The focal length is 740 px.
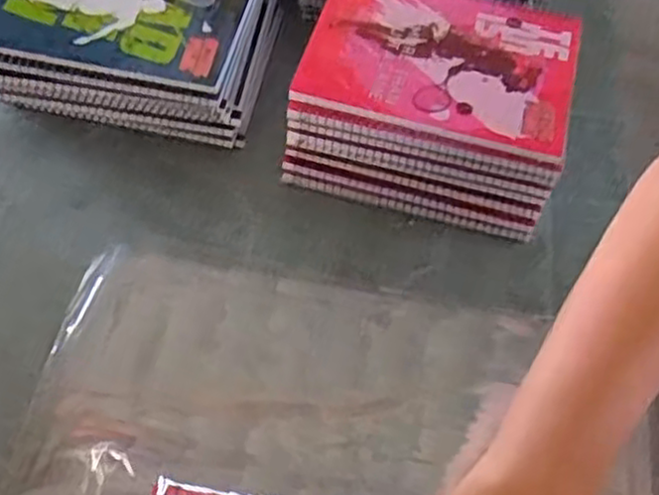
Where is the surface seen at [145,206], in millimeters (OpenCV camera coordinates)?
(-137, -30, 555)

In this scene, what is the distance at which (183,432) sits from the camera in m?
0.47

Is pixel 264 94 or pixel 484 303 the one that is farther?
pixel 264 94

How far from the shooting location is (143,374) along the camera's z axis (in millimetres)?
483

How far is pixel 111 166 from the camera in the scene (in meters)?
0.57

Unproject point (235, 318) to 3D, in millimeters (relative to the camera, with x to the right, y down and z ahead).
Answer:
(-64, 49, 509)

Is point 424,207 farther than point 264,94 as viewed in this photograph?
No

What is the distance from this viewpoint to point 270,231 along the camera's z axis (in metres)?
0.56

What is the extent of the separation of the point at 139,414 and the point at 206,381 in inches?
1.82

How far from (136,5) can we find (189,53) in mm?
66

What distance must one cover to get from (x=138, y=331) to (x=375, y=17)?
0.29 m

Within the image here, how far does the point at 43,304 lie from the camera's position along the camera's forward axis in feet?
1.67

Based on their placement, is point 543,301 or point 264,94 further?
point 264,94

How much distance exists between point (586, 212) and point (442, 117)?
0.492 ft

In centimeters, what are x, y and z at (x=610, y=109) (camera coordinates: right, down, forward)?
(26.1, -12.8, 68.6)

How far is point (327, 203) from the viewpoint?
0.58 metres

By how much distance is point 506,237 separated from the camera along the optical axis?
567mm

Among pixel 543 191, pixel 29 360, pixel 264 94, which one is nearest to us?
pixel 29 360

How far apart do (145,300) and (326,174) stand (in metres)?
0.16

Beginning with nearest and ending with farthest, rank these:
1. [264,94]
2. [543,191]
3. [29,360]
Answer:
[29,360], [543,191], [264,94]

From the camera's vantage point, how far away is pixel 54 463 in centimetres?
45.4

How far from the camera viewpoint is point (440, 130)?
20.61 inches

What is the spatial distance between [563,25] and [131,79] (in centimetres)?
33.4
